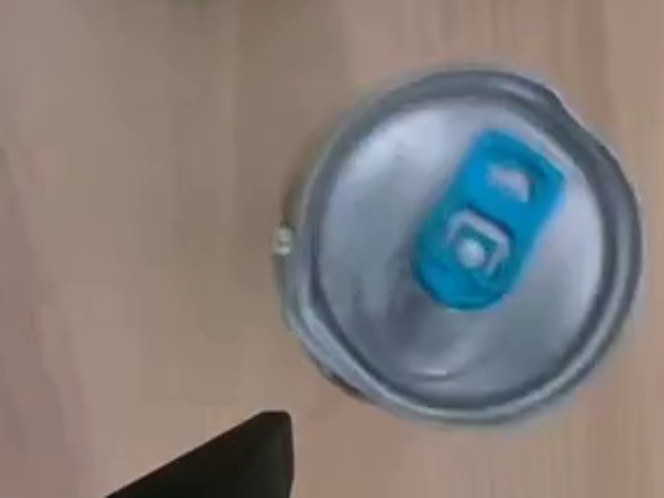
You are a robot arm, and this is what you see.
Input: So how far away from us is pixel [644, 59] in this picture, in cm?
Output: Depth: 28.4 cm.
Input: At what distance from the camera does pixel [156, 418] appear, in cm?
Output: Estimated at 28.1 cm.
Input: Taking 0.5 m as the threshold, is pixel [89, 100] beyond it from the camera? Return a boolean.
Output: False
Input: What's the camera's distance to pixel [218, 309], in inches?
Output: I'd estimate 10.9 in.
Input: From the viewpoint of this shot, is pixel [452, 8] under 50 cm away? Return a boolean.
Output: True
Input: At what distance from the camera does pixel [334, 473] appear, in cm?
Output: Somewhere near 28.2 cm.
